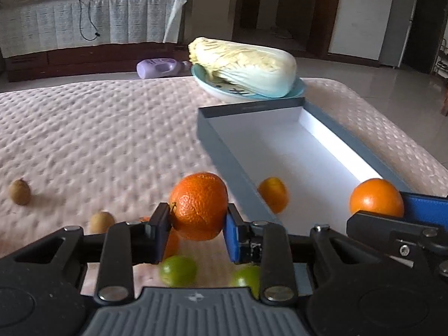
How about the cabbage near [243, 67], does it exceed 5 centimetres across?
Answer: Yes.
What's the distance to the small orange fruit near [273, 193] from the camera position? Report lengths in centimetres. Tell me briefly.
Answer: In this image, the depth of the small orange fruit near [273, 193] is roughly 24.9 centimetres.
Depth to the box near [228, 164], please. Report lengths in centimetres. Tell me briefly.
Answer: The box near [228, 164] lies at roughly 28.1 centimetres from the camera.
